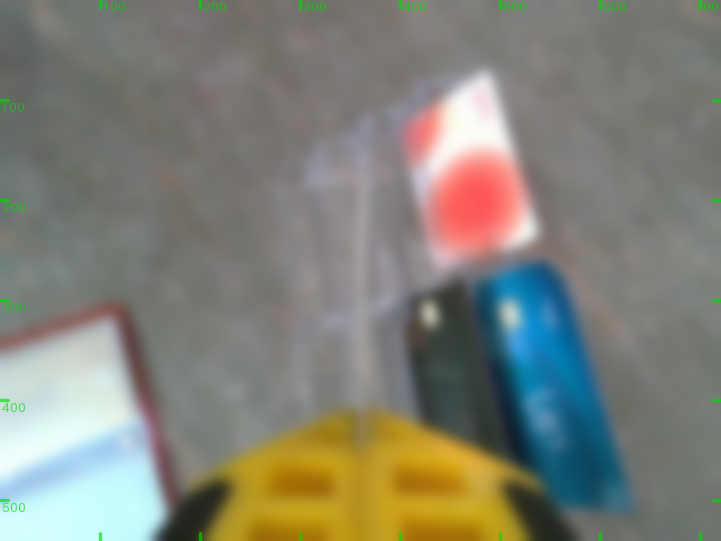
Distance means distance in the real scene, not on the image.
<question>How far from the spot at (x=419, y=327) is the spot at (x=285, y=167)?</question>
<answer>15.6cm</answer>
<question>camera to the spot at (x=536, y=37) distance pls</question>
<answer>36.0cm</answer>
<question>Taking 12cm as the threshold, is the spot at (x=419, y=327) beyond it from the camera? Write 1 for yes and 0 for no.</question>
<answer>1</answer>
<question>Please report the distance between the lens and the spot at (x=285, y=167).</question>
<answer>30.4cm</answer>
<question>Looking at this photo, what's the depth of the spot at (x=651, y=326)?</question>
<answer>30.0cm</answer>
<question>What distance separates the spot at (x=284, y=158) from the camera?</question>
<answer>30.6cm</answer>
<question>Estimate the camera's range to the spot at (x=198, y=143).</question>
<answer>30.2cm</answer>
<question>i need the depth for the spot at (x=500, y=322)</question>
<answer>18.9cm</answer>
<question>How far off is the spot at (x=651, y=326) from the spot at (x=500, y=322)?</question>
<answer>17.9cm</answer>
